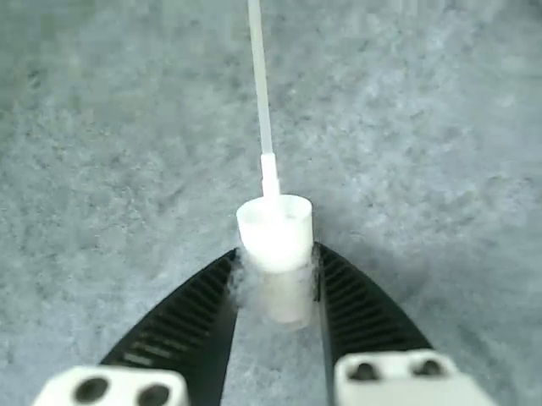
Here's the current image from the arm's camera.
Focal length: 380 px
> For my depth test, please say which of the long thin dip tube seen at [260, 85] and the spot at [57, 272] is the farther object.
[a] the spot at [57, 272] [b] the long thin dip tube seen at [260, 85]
a
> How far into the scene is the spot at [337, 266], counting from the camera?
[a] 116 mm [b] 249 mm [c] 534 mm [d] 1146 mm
a
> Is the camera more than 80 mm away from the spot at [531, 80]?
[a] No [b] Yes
b
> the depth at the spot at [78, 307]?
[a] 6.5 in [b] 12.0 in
a
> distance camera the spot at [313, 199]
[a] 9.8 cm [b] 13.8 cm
b
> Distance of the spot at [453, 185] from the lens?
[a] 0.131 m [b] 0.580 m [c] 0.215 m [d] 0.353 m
a
